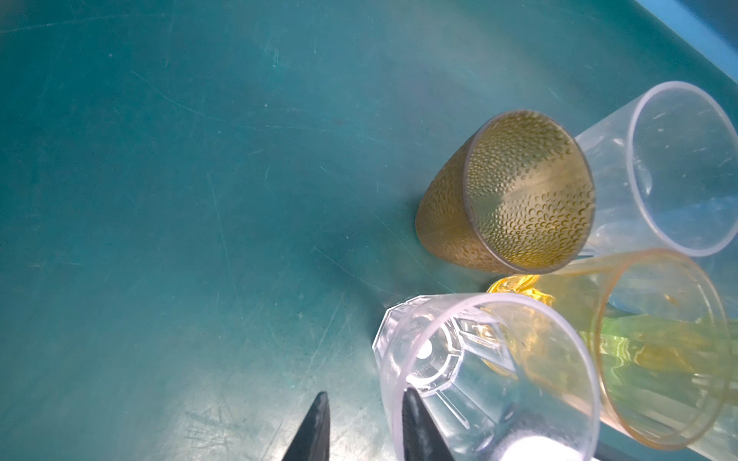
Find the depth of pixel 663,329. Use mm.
Its depth is about 137 millimetres.

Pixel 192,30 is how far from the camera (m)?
Roughly 0.167 metres from the viewpoint.

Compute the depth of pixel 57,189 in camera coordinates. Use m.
I'd say 0.145 metres.

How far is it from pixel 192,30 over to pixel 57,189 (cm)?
I get 12.0 centimetres.

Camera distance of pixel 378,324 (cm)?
17.9 centimetres, roughly.

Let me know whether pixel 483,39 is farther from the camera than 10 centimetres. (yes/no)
Yes.

